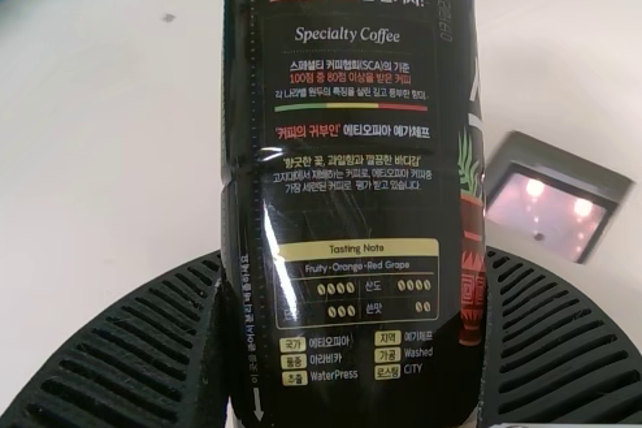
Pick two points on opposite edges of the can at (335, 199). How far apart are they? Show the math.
Physical span ~ 5.3 cm
Edges: (222, 199), (482, 199)
Apparent span = 482 - 222 = 260 px
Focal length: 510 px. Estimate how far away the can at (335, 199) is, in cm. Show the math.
Distance from the camera = focal length * physical span / apparent span = 510 * 5.3 / 260 = 10.4 cm
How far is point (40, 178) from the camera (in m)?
0.266
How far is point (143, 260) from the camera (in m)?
0.235
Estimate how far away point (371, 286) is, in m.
0.095
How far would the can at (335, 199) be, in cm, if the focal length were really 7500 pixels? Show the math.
Distance from the camera = focal length * physical span / apparent span = 7500 * 5.3 / 260 = 152.9 cm
